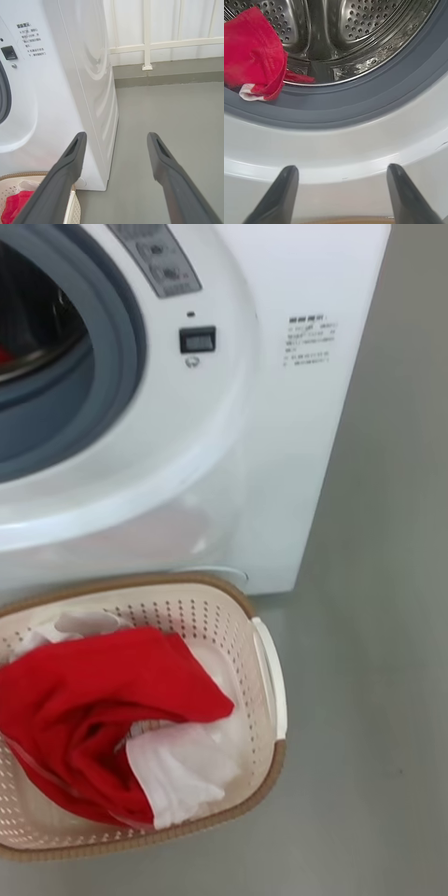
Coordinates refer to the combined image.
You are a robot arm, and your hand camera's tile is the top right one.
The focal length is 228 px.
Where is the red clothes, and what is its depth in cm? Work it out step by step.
Position in the image: (246, 52)
Opposite edges: (224, 83), (280, 39)
Apparent span = √((280 − 224)² + (83 − 39)²) = 71 px
Physical span ≈ 7.6 cm
Distance from the camera = focal length × physical span / apparent span = 228 × 7.6 / 71 = 24.4 cm
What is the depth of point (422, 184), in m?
0.338
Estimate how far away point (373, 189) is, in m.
0.335
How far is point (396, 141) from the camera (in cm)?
28.8
